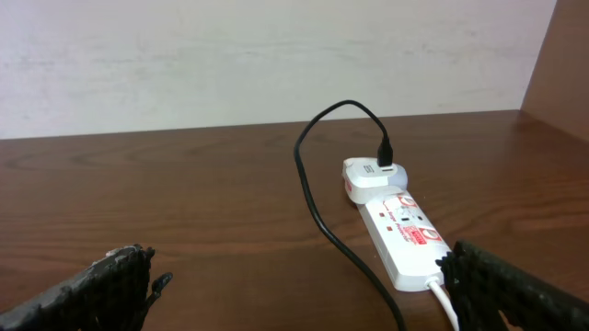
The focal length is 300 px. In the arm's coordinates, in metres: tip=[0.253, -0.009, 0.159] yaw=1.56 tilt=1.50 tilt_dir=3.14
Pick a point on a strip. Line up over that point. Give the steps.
Strip: at (405, 233)
Going straight down, the gripper lands: below the image
Error right in the image ≈ 0.107 m
Error up in the image ≈ 0.167 m
Image right, in the arm's axes = (cos(yaw), sin(yaw)) = (cos(1.56), sin(1.56)) = (0.011, 1.000)
Image up, in the arm's axes = (-sin(yaw), cos(yaw)) = (-1.000, 0.011)
Move = error right × image right + error up × image up = 0.107 × (0.011, 1.000) + 0.167 × (-1.000, 0.011) = (-0.166, 0.109) m
Target = tip + move = (0.253, -0.009) + (-0.166, 0.109) = (0.087, 0.100) m
Length of the move = √((-0.166)² + 0.109²) = 0.199 m
Lined up already (within 0.02 m)? 0.199 ≥ 0.02, so no
